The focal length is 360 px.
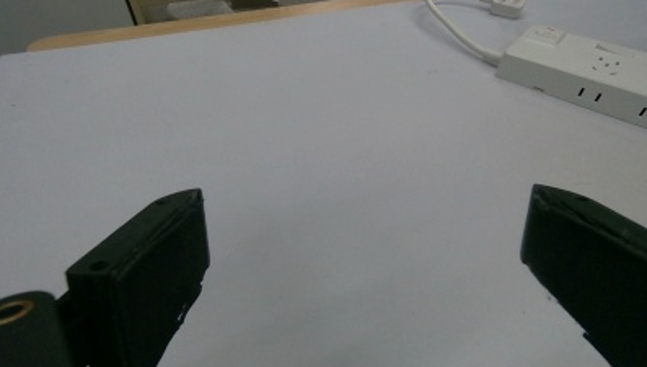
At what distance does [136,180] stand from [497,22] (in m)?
0.427

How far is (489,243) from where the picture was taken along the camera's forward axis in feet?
0.638

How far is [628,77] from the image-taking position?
27.8 cm

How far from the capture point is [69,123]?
272 millimetres

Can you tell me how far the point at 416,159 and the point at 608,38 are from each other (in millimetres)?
331

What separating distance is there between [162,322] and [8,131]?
287mm

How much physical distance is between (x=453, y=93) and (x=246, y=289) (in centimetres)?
23.6

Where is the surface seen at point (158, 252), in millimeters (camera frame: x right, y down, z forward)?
(-32, 13, 69)

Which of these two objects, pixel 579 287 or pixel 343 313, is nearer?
pixel 579 287

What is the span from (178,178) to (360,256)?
0.420 feet

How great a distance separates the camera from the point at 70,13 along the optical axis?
1118mm

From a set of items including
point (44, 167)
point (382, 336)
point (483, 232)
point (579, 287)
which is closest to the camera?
point (579, 287)

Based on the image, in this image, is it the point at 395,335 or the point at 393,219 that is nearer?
the point at 395,335

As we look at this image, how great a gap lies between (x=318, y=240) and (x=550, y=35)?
0.308 m

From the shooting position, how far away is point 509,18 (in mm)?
425

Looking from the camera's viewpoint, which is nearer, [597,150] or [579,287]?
[579,287]

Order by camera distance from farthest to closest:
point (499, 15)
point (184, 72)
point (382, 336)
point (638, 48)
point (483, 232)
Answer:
point (499, 15), point (638, 48), point (184, 72), point (483, 232), point (382, 336)

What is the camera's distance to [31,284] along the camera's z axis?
0.177m

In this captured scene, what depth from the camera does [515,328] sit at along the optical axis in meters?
0.161

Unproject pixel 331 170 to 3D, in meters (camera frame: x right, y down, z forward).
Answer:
(0.006, -0.009, 0.235)

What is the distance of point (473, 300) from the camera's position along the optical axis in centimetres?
17.1

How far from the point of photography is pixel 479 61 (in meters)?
0.346

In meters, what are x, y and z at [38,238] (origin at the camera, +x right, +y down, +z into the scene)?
(-0.158, 0.031, 0.196)
